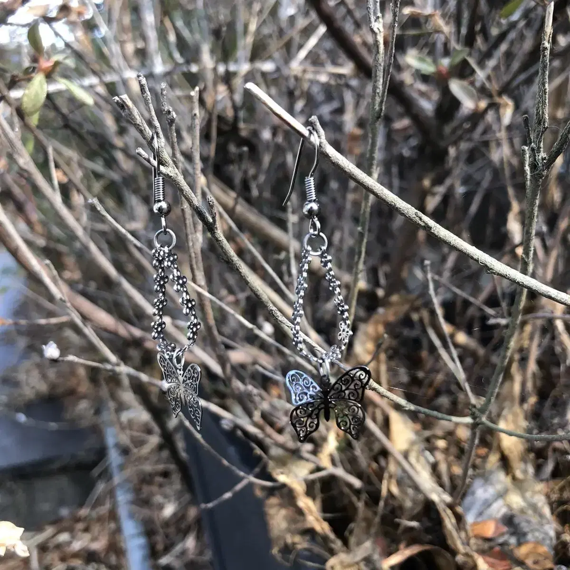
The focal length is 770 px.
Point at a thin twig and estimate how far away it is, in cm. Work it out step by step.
Position in the image: (448, 341)
Edges: (423, 264), (471, 403)
Size in the image = sqrt((471 - 423)^2 + (403 - 264)^2) = 147 px
True size ≈ 3.9 cm
Depth = focal length * true size / size in the image = 770 * 3.9 / 147 = 20.4 cm
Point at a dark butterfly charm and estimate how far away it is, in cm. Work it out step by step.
Position in the image: (328, 401)
Edges: (293, 408), (364, 395)
Size in the image = sqrt((364 - 293)^2 + (408 - 395)^2) = 72 px
True size ≈ 1.6 cm
Depth = focal length * true size / size in the image = 770 * 1.6 / 72 = 17.1 cm
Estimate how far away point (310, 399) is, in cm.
17.2
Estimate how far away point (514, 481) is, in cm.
23.1
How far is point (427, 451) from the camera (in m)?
0.25
